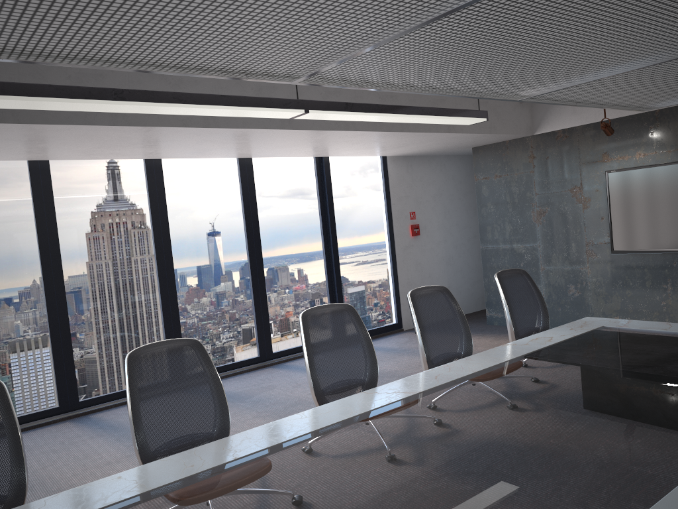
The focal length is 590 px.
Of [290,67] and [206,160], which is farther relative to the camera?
[206,160]

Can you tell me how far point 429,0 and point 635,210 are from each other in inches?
221

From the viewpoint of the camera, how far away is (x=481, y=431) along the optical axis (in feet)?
8.02

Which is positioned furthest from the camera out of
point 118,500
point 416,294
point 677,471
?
point 416,294

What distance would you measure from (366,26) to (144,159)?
4.97 meters

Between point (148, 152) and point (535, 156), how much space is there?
4748mm

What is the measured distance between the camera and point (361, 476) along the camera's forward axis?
2135 millimetres

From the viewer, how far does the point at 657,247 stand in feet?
20.9

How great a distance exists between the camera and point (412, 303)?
155 inches

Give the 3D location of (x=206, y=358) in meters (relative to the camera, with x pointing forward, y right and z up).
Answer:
(3.00, -0.68, -0.53)

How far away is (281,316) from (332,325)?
12.9 ft

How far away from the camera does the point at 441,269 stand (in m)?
9.15

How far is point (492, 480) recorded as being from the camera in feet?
6.57

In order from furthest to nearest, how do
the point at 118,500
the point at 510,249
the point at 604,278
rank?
the point at 510,249 → the point at 604,278 → the point at 118,500

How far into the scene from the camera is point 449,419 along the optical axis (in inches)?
103

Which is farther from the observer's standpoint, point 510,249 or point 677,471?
point 510,249

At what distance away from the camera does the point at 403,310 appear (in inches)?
340

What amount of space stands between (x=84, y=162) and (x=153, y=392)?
402cm

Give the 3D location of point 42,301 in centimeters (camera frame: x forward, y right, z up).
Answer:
(578, -292, -47)

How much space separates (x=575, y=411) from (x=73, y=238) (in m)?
5.12

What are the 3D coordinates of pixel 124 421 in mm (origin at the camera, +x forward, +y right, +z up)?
(5578, -2035, -1582)

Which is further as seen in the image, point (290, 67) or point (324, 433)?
point (324, 433)

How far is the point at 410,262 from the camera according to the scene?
8.74m
